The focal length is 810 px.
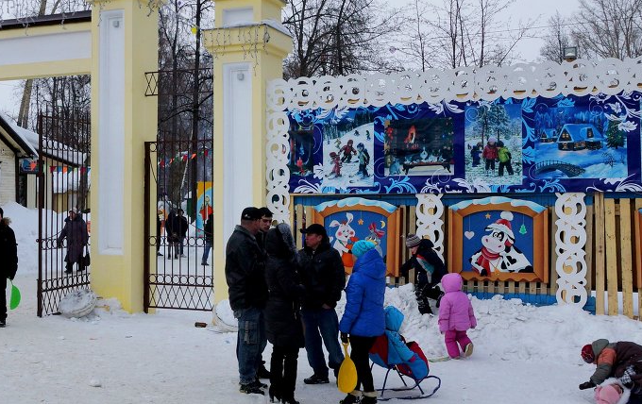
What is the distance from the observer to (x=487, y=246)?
1031cm

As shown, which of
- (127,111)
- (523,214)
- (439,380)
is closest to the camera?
(439,380)

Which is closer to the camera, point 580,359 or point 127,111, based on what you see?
point 580,359

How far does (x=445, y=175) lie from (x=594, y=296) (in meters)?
2.29

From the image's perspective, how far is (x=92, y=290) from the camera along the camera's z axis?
12140 mm

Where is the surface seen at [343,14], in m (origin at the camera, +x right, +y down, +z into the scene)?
(0.68, -5.75, 24.60)

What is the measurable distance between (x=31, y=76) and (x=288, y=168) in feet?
16.4

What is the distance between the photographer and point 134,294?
39.4 ft

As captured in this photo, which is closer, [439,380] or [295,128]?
[439,380]

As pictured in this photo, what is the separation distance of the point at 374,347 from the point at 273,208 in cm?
433

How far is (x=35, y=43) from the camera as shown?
509 inches

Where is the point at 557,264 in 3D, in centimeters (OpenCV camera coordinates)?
(282, 74, 995)

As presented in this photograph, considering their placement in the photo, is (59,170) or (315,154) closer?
(315,154)

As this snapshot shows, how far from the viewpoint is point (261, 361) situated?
773 centimetres

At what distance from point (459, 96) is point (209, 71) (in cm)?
1415

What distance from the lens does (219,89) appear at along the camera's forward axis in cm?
1151

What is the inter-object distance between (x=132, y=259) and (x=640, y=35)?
32825 mm

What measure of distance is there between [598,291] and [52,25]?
903 centimetres

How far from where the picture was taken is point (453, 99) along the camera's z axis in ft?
34.3

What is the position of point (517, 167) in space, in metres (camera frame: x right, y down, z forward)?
(2.43, -0.43, 10.17)

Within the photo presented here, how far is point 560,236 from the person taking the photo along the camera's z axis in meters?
9.98

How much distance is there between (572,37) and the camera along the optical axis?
124ft

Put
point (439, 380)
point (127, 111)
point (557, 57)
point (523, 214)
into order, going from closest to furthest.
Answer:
1. point (439, 380)
2. point (523, 214)
3. point (127, 111)
4. point (557, 57)
